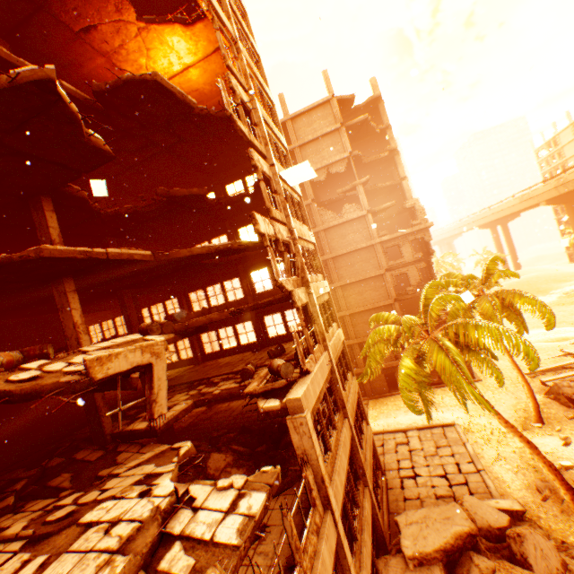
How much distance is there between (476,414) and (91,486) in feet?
81.1

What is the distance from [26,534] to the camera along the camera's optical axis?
5.36 m

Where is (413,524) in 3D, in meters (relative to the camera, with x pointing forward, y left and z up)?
(11.65, -5.15, -9.63)

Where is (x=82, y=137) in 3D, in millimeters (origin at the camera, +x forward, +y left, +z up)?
(7980, 5699, 4152)

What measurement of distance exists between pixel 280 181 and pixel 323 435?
10329mm

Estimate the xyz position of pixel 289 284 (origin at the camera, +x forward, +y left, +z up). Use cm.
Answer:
(1031, -8, 8)

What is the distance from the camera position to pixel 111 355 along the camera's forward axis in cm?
555

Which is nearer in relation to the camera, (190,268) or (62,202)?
(62,202)

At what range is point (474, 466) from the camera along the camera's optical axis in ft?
53.2

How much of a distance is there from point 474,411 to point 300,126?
31.1m

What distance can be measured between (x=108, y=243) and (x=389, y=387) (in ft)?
94.8

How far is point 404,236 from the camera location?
2838cm

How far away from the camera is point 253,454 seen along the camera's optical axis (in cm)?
1032

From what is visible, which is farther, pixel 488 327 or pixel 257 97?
pixel 257 97

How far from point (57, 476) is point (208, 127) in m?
14.0

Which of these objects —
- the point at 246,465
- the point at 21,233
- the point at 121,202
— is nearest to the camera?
the point at 246,465

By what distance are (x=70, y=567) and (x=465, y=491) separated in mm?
17442

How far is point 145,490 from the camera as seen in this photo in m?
5.82

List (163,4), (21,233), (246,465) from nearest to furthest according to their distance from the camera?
(246,465) < (21,233) < (163,4)

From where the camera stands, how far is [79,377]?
5.85 meters

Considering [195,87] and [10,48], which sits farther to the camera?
[195,87]

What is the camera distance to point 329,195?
133 ft

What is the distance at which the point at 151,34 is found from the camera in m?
11.8
